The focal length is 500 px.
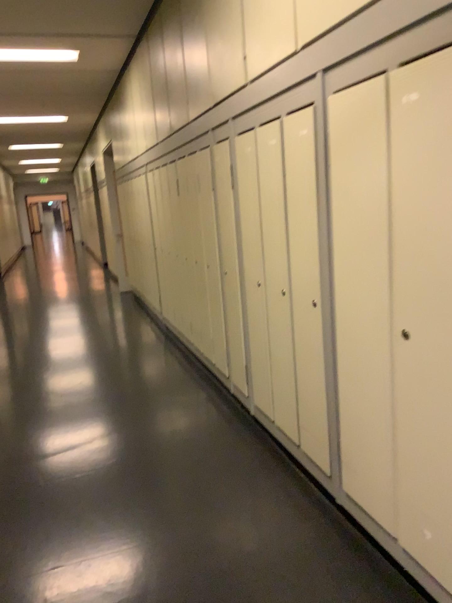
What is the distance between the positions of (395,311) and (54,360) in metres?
3.76

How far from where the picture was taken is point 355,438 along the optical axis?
200 cm

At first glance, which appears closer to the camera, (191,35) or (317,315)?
(317,315)

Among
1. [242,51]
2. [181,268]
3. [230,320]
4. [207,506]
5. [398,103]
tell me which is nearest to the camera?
[398,103]

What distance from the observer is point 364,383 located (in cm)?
187

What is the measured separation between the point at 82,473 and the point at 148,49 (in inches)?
150

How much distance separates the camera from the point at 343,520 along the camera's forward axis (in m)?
2.17

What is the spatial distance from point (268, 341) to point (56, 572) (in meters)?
1.46

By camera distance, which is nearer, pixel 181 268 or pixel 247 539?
pixel 247 539

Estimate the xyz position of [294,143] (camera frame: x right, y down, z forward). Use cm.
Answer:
(30, -65, 214)

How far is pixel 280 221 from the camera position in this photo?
2385mm

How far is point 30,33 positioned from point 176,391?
11.0ft

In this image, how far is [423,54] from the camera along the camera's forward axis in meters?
1.37

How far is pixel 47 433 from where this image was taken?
10.5 ft

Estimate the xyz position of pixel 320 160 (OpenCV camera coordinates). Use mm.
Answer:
(369, -521, 1935)

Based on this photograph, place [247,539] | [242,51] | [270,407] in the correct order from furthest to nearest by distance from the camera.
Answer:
[270,407] > [242,51] > [247,539]

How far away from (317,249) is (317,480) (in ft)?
3.72

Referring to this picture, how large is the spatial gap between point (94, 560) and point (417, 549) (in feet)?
4.11

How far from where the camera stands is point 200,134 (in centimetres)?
348

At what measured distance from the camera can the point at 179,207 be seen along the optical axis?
436 cm

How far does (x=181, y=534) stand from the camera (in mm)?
2166

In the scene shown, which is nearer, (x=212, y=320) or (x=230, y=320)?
(x=230, y=320)

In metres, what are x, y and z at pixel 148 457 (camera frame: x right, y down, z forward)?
(-0.43, 0.92, 2.82)
